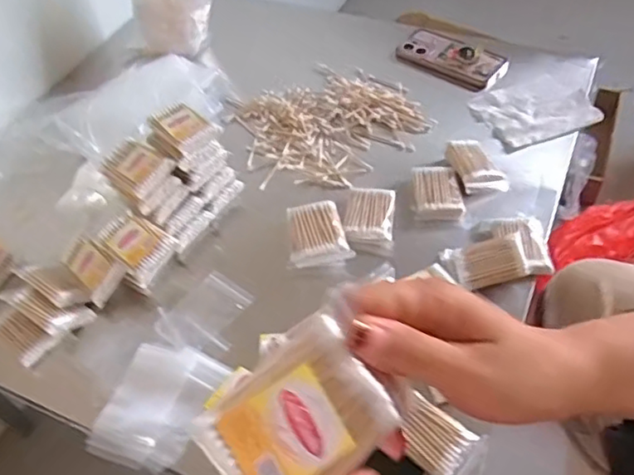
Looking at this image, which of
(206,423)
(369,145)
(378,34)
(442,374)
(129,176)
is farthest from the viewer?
(378,34)

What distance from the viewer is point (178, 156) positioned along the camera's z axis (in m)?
0.68

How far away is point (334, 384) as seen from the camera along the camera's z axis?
9.76 inches

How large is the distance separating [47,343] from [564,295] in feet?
1.81

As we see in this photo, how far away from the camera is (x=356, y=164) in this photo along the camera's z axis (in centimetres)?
78.5

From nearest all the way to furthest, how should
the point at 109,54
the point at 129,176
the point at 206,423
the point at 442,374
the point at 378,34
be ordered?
the point at 206,423, the point at 442,374, the point at 129,176, the point at 109,54, the point at 378,34

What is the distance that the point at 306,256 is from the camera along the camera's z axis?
665mm

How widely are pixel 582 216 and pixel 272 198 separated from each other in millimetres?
681

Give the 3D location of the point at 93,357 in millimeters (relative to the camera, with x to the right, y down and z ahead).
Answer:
(-239, 128, 639)

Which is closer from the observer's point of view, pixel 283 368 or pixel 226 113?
pixel 283 368

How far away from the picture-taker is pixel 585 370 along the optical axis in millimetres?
279

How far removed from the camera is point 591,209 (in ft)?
3.81

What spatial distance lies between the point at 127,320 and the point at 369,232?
0.975 feet

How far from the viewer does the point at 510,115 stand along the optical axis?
830mm

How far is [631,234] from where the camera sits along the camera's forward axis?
1.11 metres

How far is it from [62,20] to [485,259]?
0.73 meters

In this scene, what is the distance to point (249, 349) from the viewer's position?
2.087ft

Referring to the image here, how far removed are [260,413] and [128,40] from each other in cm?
85.2

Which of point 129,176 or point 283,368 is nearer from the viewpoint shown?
point 283,368

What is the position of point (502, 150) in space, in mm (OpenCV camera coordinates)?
(244, -114, 789)

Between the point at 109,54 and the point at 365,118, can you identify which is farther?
the point at 109,54

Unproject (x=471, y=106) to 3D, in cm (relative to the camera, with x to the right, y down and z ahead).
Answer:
(21.9, -18.5, 84.6)

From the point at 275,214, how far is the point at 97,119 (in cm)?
25.9
